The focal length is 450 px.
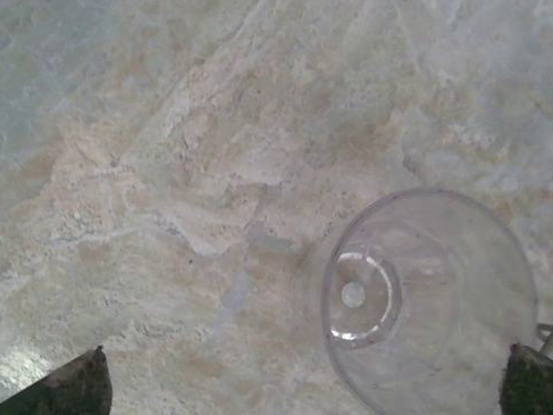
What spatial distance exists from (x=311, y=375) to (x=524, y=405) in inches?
6.13

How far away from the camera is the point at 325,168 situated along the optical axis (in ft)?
0.81

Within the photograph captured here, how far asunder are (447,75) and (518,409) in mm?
228

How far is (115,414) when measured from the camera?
20.9 centimetres

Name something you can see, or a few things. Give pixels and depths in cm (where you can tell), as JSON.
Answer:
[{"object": "marbled table", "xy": [168, 115], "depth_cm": 23.4}, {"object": "loose clear cup", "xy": [428, 307]}]

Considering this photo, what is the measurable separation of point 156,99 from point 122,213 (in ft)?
0.20

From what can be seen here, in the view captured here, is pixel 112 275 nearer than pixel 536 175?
Yes

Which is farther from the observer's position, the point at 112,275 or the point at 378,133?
the point at 378,133

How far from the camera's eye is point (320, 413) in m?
0.23

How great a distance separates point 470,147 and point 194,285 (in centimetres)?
18.1

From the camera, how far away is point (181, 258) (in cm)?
22.5

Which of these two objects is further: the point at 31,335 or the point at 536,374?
the point at 31,335

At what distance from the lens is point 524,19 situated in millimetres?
287

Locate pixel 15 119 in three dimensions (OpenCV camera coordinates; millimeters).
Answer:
(-125, -42, 220)

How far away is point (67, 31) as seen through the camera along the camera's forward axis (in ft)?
0.76

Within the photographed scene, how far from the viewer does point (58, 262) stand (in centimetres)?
21.4

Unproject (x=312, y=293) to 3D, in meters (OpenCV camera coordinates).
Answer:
(0.019, 0.046, 0.234)

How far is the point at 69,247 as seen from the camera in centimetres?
21.6
